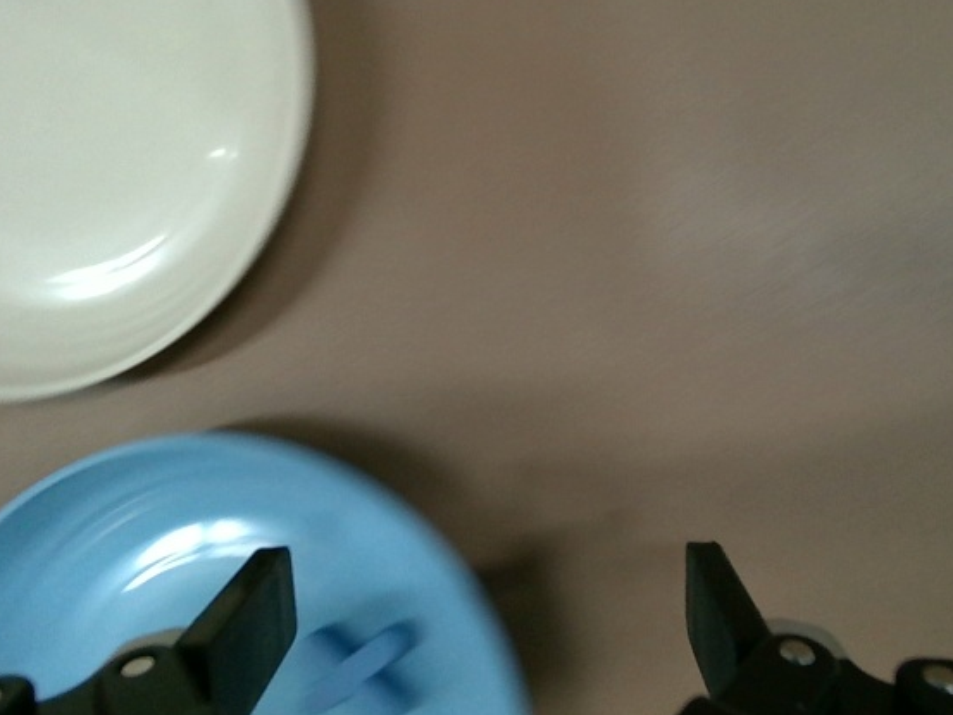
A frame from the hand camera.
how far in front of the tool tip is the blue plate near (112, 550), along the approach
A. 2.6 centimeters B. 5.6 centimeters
B. 5.6 centimeters
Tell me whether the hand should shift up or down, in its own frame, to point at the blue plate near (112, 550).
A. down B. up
A. down
